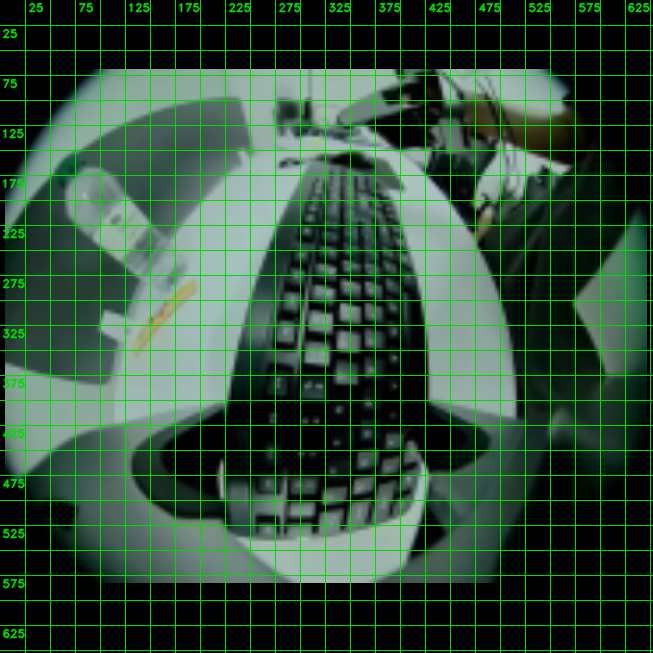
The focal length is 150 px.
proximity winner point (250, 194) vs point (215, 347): point (215, 347)
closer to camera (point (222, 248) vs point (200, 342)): point (200, 342)
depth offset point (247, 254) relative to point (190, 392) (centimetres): 5.3
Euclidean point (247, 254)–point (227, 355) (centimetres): 13.1
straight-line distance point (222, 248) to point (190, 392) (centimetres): 19.6
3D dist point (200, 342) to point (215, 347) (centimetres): 2.4
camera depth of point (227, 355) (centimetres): 13.5
